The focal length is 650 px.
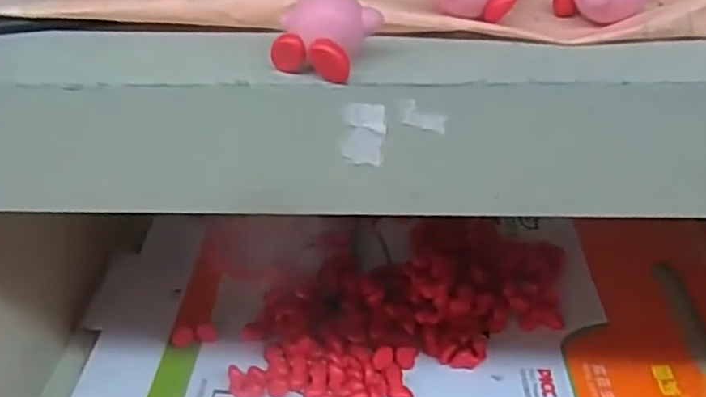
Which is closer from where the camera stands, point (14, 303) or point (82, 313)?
point (14, 303)

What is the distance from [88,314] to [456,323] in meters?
0.278

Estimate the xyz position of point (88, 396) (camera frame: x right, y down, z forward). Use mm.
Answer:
(-178, 134, 429)

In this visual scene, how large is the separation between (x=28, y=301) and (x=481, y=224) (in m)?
0.367

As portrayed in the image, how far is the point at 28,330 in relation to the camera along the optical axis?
0.444m

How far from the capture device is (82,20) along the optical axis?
10.53 inches

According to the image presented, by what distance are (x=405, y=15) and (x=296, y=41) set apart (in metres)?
0.053

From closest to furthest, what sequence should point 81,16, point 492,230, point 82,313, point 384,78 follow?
point 384,78 < point 81,16 < point 82,313 < point 492,230

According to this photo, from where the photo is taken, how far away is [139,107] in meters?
0.237

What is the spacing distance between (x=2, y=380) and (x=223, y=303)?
0.526 feet

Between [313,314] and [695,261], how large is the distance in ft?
1.020

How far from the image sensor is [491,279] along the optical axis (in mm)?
497

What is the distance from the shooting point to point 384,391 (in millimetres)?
435

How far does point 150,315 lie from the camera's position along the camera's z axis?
494 millimetres

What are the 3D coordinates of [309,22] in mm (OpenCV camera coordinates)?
(-16, -63, 232)

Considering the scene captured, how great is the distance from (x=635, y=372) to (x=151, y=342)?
13.51 inches

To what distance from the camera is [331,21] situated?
23.2cm

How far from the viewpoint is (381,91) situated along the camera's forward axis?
23.8 centimetres

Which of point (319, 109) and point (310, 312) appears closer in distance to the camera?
point (319, 109)

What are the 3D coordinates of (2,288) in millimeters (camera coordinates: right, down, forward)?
(-234, 60, 424)

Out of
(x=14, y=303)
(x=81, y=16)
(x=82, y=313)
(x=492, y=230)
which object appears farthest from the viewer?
(x=492, y=230)

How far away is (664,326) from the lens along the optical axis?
488 mm
